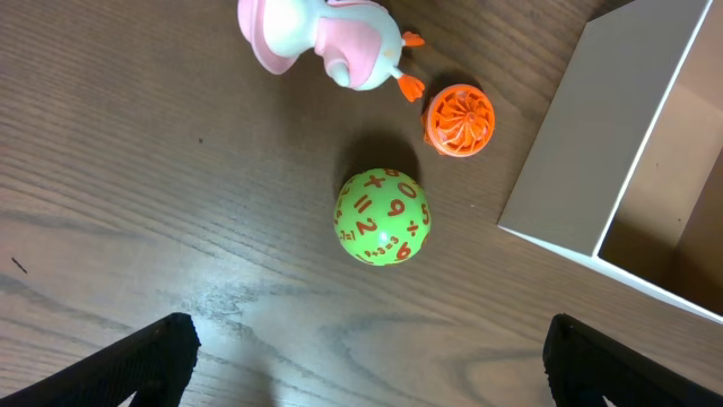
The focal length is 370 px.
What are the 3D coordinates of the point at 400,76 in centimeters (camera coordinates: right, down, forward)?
(2.4, -8.3, 23.8)

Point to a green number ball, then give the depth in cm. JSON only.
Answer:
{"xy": [383, 215], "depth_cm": 22.1}

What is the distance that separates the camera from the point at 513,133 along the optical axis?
302 millimetres

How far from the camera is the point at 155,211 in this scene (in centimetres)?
25.7

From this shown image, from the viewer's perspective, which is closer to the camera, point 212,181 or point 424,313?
point 212,181

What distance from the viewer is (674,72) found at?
0.206m

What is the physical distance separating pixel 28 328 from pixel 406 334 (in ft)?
0.894

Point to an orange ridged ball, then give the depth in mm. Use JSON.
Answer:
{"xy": [460, 118], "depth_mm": 263}

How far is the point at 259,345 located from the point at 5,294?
0.172 m

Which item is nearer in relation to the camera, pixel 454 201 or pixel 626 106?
pixel 626 106

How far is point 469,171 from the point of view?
0.978 feet

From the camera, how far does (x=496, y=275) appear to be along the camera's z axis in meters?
0.314

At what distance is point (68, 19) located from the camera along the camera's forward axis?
0.233 m

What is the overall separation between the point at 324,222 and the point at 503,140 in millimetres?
160

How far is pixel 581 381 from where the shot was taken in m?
0.082

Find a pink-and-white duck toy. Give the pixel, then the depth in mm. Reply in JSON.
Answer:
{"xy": [322, 40], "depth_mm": 223}

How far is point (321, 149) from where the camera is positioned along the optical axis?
0.273 metres

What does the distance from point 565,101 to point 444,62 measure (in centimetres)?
10.1

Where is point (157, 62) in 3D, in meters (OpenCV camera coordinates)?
(-0.139, -0.095, 0.246)

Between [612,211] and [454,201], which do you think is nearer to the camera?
[612,211]
